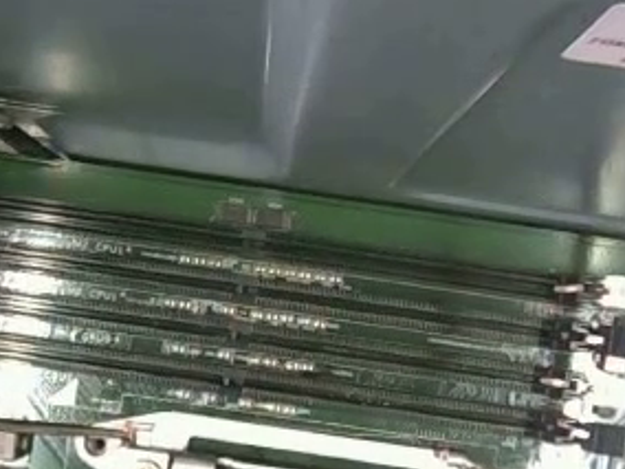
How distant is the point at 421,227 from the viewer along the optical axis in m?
0.201

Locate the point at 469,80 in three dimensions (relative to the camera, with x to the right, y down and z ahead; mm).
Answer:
(19, -19, 114)

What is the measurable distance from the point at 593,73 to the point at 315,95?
39 millimetres

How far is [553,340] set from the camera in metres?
0.198

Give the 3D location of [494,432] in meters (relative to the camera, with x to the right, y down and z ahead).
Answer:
(0.041, 0.045, 0.198)

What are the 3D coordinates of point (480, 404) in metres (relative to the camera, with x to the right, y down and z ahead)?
(0.038, 0.039, 0.198)

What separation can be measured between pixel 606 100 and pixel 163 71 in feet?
0.202

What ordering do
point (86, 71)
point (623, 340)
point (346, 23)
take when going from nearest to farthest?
point (346, 23) → point (86, 71) → point (623, 340)

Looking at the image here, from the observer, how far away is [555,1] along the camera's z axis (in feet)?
0.284

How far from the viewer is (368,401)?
197 millimetres

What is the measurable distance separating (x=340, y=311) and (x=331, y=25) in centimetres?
10.5

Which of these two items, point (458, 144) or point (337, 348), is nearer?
point (458, 144)

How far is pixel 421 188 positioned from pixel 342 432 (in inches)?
2.26

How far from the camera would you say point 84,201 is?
19.8 centimetres

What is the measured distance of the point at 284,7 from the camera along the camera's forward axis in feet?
0.324

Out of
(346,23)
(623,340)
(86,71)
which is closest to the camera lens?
(346,23)

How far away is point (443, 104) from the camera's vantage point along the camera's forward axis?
4.94 inches

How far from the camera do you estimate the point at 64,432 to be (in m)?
0.190

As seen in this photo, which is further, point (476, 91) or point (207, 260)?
point (207, 260)

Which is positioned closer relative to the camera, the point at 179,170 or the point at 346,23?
the point at 346,23

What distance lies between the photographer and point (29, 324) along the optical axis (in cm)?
19.4

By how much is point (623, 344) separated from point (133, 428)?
0.109m

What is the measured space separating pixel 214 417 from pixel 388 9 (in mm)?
122
